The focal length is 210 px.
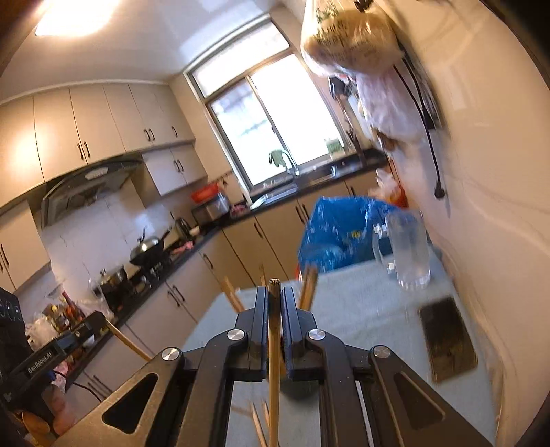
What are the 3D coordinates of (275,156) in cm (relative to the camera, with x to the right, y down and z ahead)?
(3.2, -70.6, 174.1)

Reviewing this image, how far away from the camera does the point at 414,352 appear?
247 millimetres

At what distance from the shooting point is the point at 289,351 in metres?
0.07

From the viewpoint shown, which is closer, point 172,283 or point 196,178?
point 172,283

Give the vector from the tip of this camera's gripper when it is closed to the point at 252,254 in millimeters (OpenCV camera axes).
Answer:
(-169, 105, 1711)

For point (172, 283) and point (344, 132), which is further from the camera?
point (344, 132)

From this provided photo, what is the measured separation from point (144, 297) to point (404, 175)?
1.57 m

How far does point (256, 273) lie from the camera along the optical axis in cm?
193.5

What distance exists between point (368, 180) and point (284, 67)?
4.647 ft

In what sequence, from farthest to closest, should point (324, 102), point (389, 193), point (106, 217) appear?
point (324, 102) → point (106, 217) → point (389, 193)

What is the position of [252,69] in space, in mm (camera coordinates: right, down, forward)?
(-196, -1708, 1637)

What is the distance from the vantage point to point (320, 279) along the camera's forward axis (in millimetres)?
568

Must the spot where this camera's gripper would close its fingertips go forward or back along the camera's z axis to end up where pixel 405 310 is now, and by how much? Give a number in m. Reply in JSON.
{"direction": "forward", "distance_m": 0.204}

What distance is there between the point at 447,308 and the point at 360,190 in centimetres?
118.3

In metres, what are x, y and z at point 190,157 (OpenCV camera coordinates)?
(-0.862, -0.865, 2.034)

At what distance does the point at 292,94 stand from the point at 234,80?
64.5cm

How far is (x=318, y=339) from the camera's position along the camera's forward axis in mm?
76

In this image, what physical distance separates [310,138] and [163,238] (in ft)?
5.10

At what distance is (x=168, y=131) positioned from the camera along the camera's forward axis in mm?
1694

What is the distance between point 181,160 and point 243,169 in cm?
68.2

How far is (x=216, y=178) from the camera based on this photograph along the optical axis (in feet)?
7.23

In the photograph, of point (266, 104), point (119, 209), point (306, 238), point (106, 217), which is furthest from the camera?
point (266, 104)

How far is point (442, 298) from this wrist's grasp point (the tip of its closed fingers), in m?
0.36

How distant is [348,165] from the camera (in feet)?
4.96

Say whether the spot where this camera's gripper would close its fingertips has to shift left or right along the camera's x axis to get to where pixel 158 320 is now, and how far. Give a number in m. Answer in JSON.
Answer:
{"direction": "left", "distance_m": 0.668}

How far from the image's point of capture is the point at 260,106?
72.80 inches

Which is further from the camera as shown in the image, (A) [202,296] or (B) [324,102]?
(B) [324,102]
